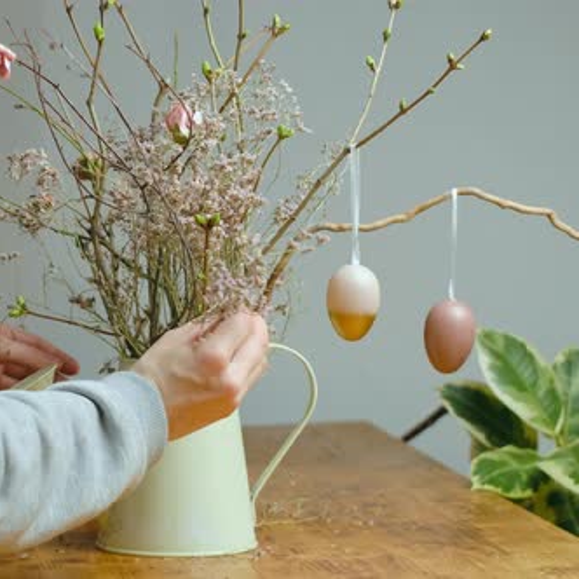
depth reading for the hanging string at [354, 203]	6.0 ft
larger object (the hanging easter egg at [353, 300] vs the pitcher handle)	the pitcher handle
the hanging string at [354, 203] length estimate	0.3 ft
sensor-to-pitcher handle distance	5.8 ft
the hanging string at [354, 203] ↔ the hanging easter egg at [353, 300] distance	0.3 ft
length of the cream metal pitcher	0.6 ft
